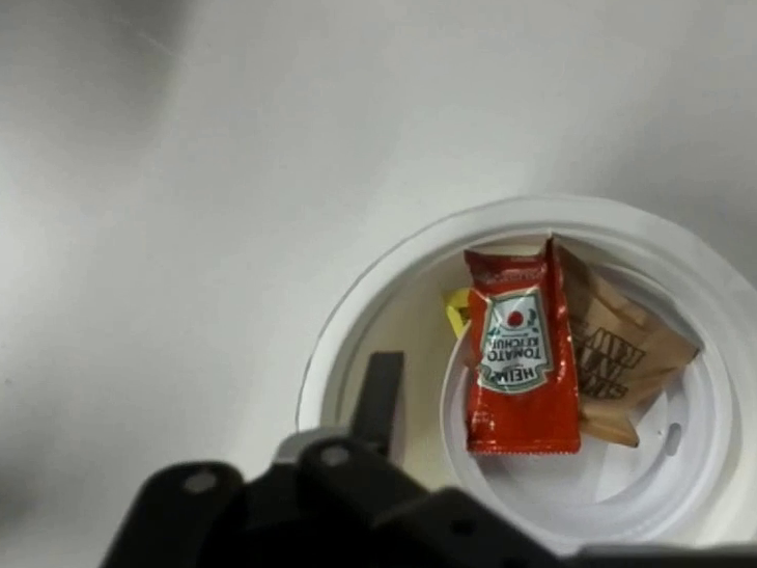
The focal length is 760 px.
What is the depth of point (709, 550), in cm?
9.8
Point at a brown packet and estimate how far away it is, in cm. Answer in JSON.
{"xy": [634, 353], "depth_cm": 23.4}
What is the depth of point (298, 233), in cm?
27.2
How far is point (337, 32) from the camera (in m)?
0.26
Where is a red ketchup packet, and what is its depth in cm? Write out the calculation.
Position in the image: (524, 384)
Opposite edges: (521, 256), (523, 453)
Size in pixels = √((523 - 521)² + (453 - 256)²) = 197 px
Physical size ≈ 5.9 cm
Depth = focal length · physical size / size in pixels = 760 · 5.9 / 197 = 22.8 cm
